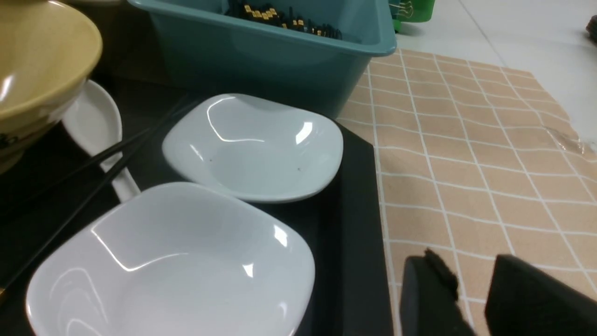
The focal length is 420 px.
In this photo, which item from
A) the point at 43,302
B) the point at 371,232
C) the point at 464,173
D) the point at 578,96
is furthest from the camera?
the point at 578,96

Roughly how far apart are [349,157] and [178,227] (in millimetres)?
147

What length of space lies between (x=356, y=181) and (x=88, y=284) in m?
0.189

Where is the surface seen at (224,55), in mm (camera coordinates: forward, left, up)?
(388, 75, 110)

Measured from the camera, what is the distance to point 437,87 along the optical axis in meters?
0.566

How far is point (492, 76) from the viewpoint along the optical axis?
63.3cm

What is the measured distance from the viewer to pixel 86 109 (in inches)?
14.05

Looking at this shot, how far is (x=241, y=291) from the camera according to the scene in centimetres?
25.5

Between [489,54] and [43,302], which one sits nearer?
[43,302]

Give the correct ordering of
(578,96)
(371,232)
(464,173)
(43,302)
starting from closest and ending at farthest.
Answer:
(43,302)
(371,232)
(464,173)
(578,96)

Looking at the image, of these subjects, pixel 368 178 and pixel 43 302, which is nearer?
pixel 43 302

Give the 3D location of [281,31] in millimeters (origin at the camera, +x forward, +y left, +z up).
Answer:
(360, 22, 123)

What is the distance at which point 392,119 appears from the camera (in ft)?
1.564

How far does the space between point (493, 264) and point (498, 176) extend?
0.416 ft

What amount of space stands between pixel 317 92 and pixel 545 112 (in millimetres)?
342

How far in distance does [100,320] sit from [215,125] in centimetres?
19.1

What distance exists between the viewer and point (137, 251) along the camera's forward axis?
25.3 centimetres

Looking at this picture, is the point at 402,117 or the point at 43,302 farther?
the point at 402,117

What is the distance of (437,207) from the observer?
36.8 cm

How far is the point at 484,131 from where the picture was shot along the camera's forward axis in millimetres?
493

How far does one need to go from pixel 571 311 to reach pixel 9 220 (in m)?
0.309

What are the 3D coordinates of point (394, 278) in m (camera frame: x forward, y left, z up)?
(0.299, -0.062, -0.072)

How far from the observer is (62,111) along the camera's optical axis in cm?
24.8
